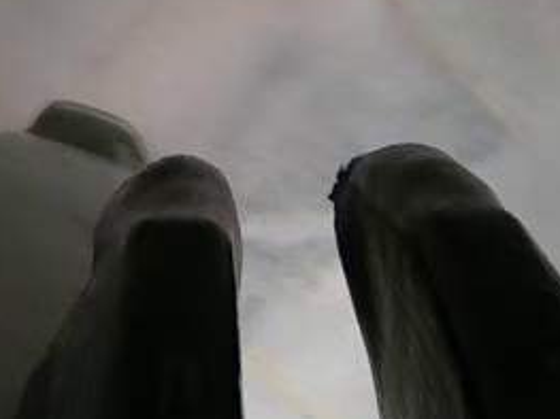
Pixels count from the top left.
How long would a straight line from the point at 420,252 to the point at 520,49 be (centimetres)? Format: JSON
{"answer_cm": 61.4}
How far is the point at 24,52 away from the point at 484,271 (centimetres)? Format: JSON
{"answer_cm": 57.3}
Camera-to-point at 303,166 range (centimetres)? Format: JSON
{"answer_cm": 64.8}
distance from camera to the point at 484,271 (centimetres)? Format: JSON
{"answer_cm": 7.3}
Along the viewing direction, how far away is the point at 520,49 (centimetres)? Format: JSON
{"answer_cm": 65.4}
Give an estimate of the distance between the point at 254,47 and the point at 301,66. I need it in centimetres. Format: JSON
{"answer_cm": 3.6}
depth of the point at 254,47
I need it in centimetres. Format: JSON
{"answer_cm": 61.3}
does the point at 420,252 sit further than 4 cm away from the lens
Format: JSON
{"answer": true}
